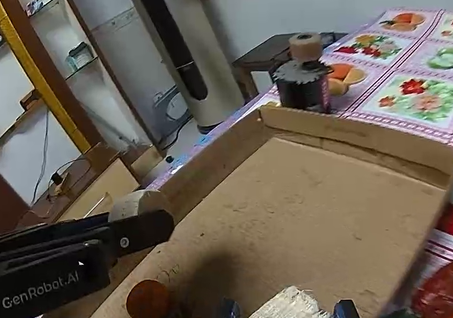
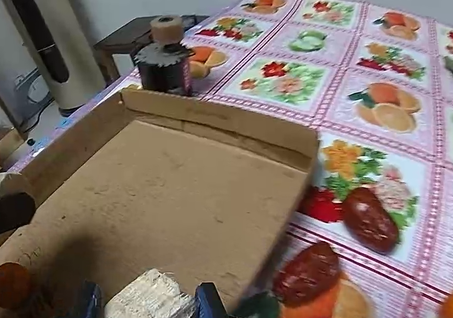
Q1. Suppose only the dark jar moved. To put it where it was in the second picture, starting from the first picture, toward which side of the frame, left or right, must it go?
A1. left

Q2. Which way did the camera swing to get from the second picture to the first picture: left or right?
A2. left

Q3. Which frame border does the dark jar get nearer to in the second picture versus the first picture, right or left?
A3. left

